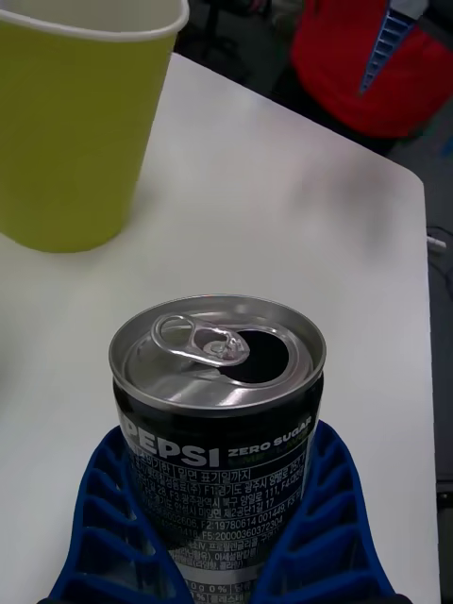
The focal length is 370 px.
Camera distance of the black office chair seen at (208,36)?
250.0 centimetres
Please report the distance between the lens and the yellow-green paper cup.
24.3 centimetres
